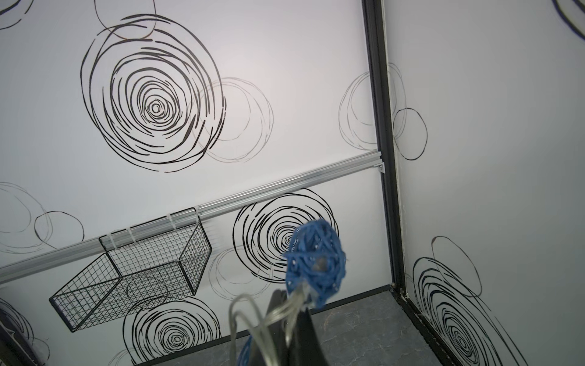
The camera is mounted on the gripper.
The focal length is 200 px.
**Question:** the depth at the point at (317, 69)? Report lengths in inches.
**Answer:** 19.8 inches

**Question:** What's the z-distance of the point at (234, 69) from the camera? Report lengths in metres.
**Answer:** 0.484 metres

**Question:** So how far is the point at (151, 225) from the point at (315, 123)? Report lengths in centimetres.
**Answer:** 49.5 centimetres

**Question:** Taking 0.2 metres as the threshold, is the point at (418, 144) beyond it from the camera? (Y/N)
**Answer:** Y

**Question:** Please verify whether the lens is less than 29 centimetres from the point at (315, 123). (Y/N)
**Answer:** N

